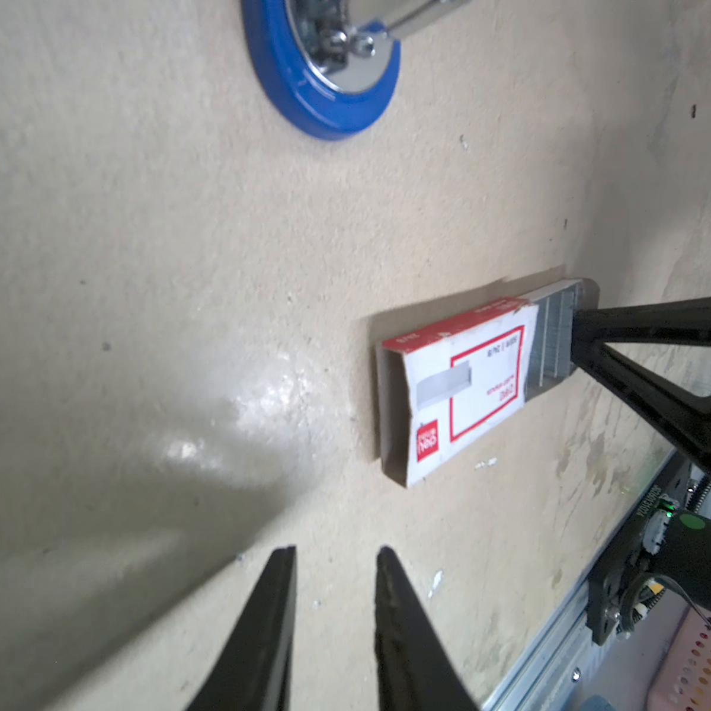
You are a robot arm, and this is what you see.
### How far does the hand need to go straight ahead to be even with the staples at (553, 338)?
8.2 centimeters

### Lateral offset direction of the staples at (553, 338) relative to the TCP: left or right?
Right

